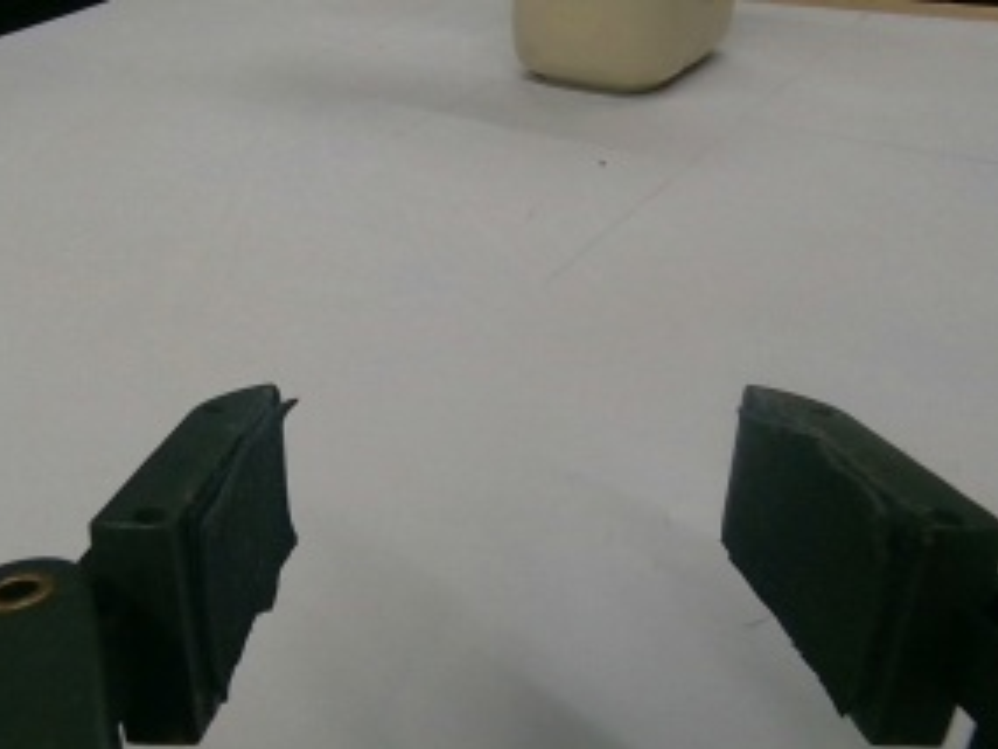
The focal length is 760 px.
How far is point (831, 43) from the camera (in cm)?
34.8
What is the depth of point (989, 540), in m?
0.068
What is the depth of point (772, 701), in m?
0.126
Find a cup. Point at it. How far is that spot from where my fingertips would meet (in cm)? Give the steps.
Where the fingertips would meet: at (507, 464), depth: about 11.2 cm
Cup: at (618, 40), depth: about 30.7 cm
Ahead = object depth - fingertip depth = 30.7 - 11.2 = 19.5 cm
Right of the fingertips: about 6.0 cm
Down from the fingertips: about -16.0 cm
Total distance = sqrt(ahead^2 + right^2 + down^2) = sqrt(19.5^2 + 6.0^2 + (-16.0)^2) = 25.9 cm
